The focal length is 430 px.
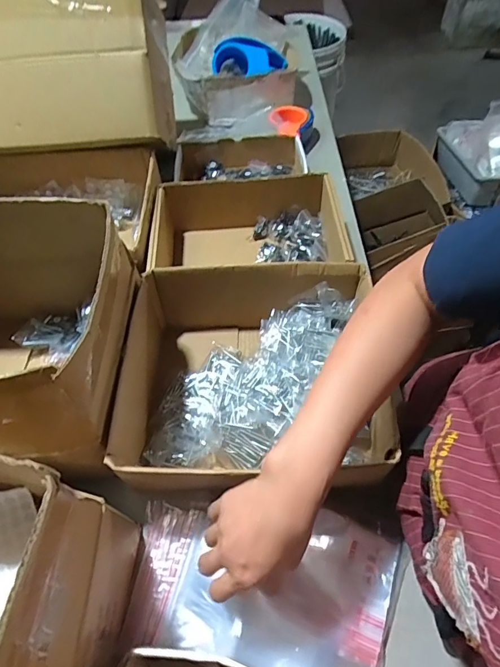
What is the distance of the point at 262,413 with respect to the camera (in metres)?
0.524

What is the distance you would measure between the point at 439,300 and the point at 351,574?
0.304 m

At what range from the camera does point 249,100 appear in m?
0.936

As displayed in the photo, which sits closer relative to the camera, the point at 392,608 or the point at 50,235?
the point at 392,608

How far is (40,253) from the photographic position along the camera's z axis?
2.025ft

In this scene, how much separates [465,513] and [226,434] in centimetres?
28.1

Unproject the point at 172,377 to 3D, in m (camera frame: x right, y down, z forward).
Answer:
(-0.107, 0.061, 0.591)

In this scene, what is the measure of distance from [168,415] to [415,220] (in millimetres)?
1021

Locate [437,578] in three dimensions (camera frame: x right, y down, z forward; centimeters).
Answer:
(14.3, 18.7, 32.6)

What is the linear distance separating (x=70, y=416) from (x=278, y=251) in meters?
0.440

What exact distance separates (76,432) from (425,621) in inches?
15.97

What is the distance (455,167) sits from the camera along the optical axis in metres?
1.505

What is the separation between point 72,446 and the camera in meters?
0.439

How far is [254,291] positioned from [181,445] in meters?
0.230

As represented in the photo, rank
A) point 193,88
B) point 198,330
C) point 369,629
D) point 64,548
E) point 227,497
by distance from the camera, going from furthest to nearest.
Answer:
point 193,88
point 198,330
point 369,629
point 227,497
point 64,548

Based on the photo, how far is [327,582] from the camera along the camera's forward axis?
1.465 ft

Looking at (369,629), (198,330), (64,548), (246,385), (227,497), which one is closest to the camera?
(64,548)

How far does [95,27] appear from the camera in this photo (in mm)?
656

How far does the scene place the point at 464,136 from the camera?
1.538 meters

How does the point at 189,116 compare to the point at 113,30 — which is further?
the point at 189,116

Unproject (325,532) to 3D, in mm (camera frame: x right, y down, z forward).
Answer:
(86, 227, 485)

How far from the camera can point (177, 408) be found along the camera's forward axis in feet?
1.849

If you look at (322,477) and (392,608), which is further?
(392,608)
